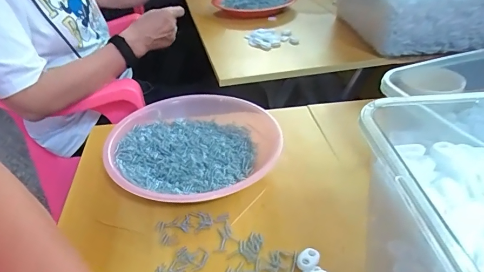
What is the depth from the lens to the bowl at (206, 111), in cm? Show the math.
Edge pixels: (103, 147), (283, 147)
Actual size across the view ≈ 20.8 cm
Apparent size = 283 - 103 = 180 px
Focal length ≈ 370 px
Distance = focal length · actual size / apparent size = 370 · 20.8 / 180 = 42.8 cm
